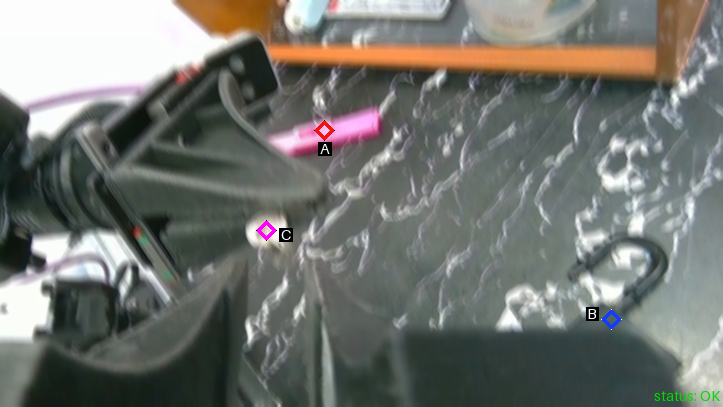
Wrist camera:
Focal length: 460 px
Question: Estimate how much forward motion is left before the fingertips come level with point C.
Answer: 2.1 cm.

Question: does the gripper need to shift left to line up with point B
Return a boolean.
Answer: False

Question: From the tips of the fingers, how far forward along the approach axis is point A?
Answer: 30.6 cm.

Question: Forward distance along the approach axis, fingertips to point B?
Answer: 4.8 cm.

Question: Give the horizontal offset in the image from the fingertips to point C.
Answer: 0.4 cm to the left.

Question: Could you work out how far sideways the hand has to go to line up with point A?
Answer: 4.0 cm to the right.

